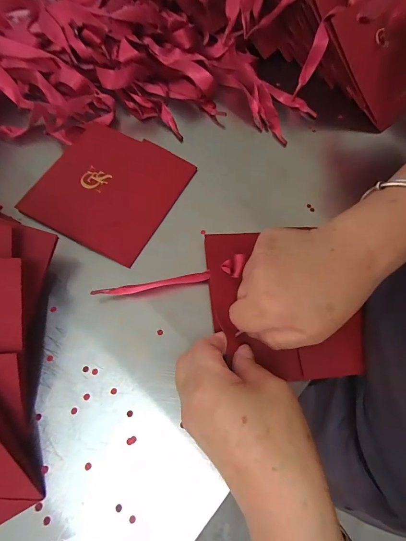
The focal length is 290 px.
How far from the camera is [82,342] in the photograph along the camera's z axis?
25.1 centimetres

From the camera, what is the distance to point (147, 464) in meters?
0.22

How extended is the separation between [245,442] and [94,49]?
454 millimetres

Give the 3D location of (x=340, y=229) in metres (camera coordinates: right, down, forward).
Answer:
(0.099, -0.030, 0.207)

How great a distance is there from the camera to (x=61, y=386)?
237 millimetres

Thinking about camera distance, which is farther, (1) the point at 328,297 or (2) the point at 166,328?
(2) the point at 166,328

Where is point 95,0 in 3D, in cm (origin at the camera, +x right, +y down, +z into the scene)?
(-14.7, -37.1, 39.2)

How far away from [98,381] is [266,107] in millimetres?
363

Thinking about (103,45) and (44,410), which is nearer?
(44,410)

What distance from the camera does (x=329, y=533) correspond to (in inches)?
5.35

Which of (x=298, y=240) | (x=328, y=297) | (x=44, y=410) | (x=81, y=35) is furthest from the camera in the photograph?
(x=81, y=35)

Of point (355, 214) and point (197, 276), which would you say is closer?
point (355, 214)

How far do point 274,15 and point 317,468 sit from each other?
1.520 ft

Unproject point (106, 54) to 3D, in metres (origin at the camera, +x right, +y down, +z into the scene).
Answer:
(-0.123, -0.274, 0.362)

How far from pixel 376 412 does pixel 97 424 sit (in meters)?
0.22

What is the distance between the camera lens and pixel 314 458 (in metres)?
0.15

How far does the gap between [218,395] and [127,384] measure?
104 mm

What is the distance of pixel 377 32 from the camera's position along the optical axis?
35.0 centimetres

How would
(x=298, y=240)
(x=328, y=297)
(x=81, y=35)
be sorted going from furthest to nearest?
(x=81, y=35) → (x=298, y=240) → (x=328, y=297)

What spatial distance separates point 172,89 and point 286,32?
0.17m

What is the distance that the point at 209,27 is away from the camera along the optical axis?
41.2 cm

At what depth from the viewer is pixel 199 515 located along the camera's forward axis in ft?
0.67

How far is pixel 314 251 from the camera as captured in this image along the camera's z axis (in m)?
0.20
